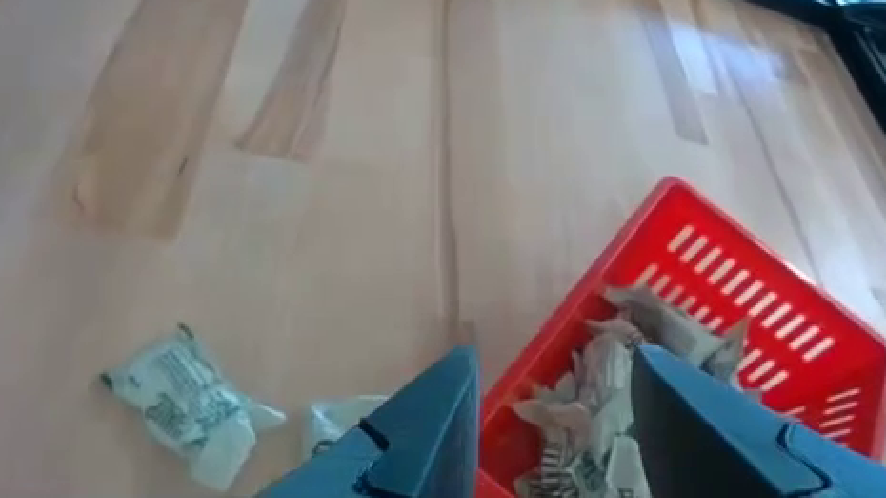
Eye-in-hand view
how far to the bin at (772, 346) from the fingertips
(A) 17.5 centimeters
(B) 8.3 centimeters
A
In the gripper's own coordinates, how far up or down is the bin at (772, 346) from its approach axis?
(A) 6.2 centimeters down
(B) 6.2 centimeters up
A
